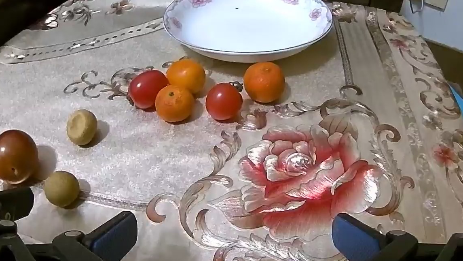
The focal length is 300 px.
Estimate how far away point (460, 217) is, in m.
0.170
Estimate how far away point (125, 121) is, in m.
0.240
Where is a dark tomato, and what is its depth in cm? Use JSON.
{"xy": [147, 84], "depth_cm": 23.6}
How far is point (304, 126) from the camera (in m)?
0.233
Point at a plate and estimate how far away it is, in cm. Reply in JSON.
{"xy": [244, 22], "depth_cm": 33.7}
